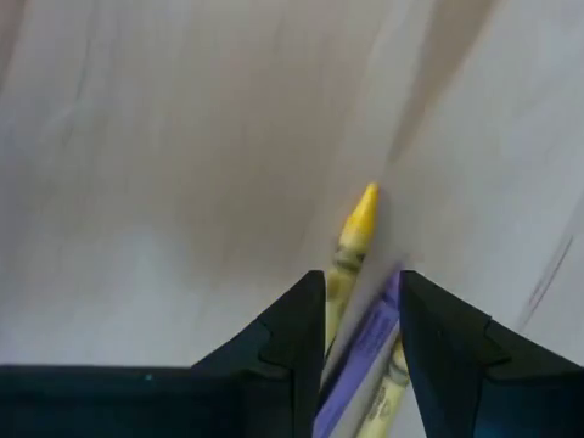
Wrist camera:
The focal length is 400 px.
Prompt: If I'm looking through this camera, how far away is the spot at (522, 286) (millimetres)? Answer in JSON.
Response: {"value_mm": 128}

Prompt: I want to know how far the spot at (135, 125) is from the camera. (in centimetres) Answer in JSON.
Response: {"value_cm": 9.2}

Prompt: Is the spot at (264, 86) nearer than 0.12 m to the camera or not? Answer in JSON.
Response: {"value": true}

